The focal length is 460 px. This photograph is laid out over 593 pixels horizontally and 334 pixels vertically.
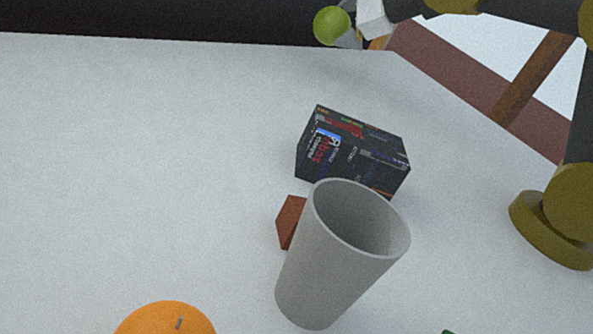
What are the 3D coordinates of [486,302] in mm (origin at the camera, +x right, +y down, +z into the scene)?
(208, 149, 504)

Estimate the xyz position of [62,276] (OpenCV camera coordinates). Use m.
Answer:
(-0.168, 0.078, 0.331)

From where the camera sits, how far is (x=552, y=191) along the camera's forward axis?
62.5cm

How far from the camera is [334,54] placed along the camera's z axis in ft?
3.223

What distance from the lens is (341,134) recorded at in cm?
53.3

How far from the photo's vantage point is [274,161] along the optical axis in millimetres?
559

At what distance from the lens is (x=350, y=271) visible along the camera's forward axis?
0.325m

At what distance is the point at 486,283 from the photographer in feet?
1.747

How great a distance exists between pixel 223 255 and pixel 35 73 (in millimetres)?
306

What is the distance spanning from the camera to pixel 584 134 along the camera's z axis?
60.6 centimetres

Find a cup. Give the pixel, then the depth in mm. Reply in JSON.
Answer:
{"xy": [332, 263], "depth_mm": 326}

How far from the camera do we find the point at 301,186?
0.539m

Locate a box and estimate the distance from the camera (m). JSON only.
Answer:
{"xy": [350, 153], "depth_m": 0.527}

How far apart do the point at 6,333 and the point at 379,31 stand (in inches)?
26.29

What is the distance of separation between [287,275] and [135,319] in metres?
0.132

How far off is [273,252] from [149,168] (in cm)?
15.0
